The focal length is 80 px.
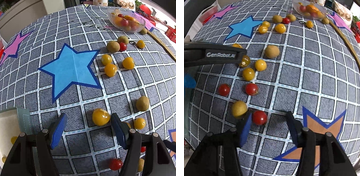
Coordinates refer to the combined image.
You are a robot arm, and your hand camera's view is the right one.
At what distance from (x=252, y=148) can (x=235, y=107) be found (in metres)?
0.078

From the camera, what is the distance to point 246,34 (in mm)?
170

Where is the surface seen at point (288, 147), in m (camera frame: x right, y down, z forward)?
(0.028, 0.096, 0.110)

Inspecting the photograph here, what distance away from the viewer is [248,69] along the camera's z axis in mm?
125

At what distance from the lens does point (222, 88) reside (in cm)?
12.3

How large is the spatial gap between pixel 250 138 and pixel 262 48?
17.1 centimetres

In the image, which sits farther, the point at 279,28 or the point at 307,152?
the point at 279,28

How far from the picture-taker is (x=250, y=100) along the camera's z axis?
13.2cm

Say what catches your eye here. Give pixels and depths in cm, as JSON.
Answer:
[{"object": "red tomato", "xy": [260, 117], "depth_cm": 10.8}]

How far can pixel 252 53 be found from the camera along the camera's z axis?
0.504 feet

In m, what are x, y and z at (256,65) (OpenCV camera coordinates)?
(-0.025, -0.036, 0.132)

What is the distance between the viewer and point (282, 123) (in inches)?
4.75

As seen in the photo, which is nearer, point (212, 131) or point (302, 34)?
point (212, 131)

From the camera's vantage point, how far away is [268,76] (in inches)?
5.51

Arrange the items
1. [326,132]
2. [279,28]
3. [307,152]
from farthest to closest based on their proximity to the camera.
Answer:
[279,28]
[326,132]
[307,152]

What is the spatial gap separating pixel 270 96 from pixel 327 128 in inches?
4.67

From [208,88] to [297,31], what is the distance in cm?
24.3

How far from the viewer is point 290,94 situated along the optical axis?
0.430 feet
